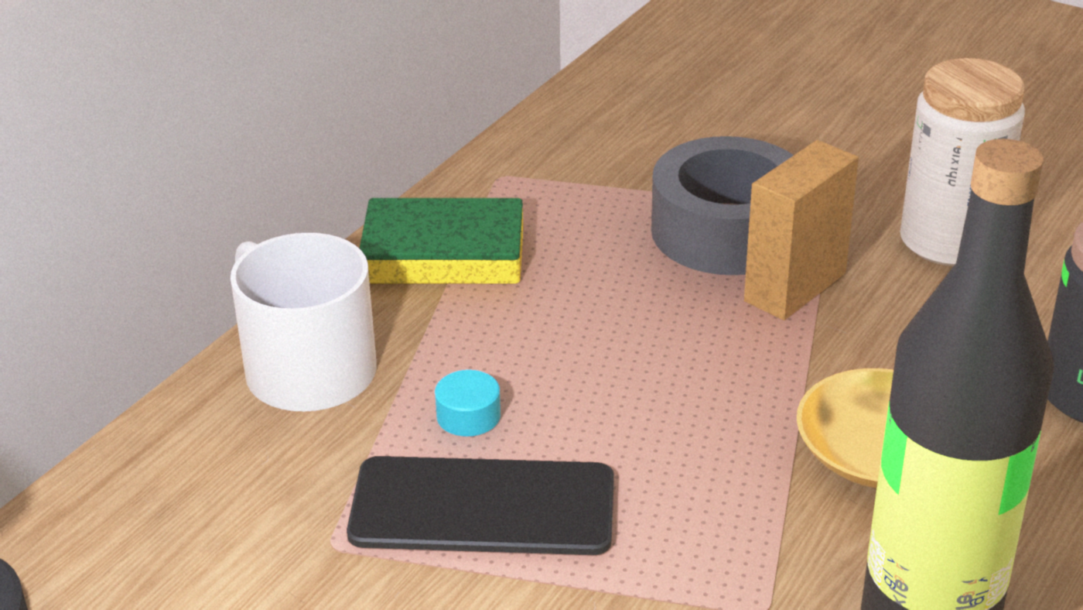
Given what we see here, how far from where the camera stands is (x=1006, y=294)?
2.625ft

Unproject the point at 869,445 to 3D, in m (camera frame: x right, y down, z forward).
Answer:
(0.205, 0.088, 1.064)

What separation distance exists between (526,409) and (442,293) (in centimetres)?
14.4

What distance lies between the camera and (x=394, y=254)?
3.934ft

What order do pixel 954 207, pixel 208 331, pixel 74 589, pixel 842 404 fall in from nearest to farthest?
pixel 74 589, pixel 842 404, pixel 954 207, pixel 208 331

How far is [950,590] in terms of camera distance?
0.886m

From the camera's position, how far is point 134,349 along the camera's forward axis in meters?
1.452

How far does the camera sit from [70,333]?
1376 mm

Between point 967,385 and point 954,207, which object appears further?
point 954,207

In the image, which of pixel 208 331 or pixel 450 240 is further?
pixel 208 331

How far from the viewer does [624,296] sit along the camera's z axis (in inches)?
47.25

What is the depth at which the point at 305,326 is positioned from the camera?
3.493ft

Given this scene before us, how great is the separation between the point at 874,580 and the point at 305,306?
44.1 cm

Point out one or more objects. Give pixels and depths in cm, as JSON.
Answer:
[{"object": "cylinder", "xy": [467, 402], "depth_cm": 107.2}, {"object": "phone", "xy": [483, 505], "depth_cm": 101.7}]

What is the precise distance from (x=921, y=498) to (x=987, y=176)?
180mm

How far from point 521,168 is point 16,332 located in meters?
0.413

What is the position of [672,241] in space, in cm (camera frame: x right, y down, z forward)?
(9.4, -4.6, 122.6)

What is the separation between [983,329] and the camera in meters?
0.804
